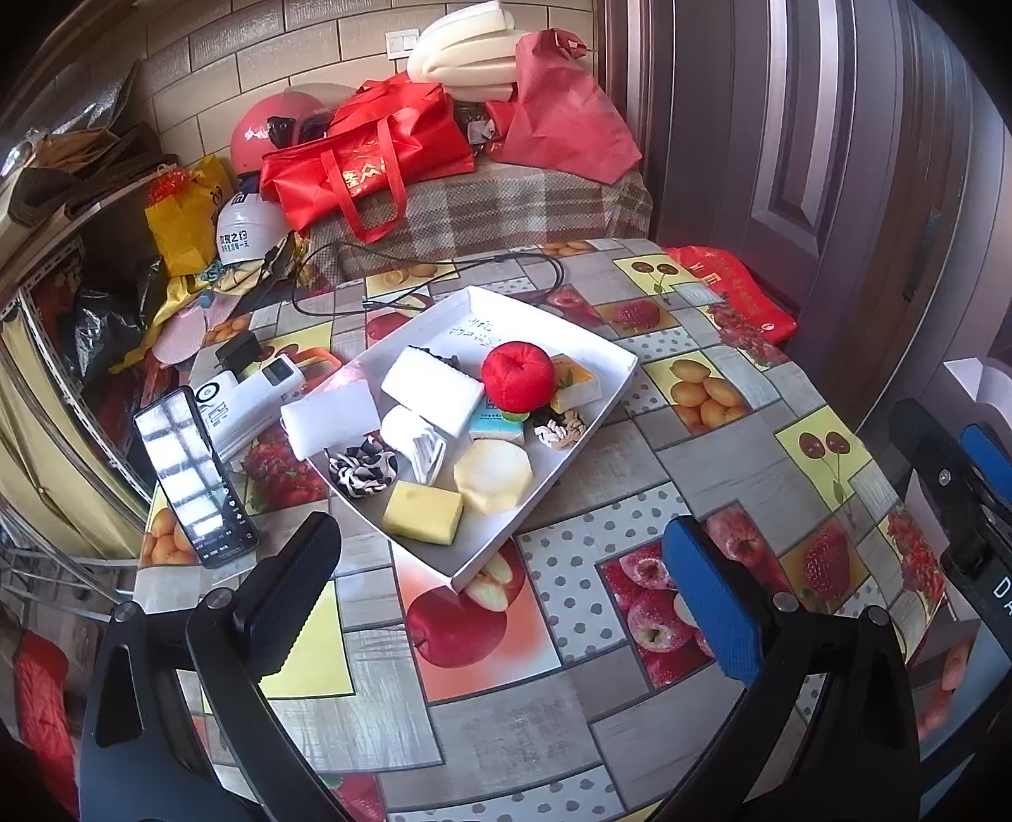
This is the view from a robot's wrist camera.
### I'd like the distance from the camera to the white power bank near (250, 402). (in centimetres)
The depth is 38.8 cm.

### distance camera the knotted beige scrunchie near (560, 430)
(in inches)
Roughly 13.9 in from the viewpoint.

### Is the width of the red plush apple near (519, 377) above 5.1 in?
no

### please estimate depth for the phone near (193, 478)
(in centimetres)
It's 26.4 cm away.

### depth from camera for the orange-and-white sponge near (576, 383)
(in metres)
It's about 0.369 m away.

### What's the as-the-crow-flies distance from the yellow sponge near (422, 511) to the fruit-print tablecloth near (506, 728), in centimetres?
Looks like 18.5 cm.

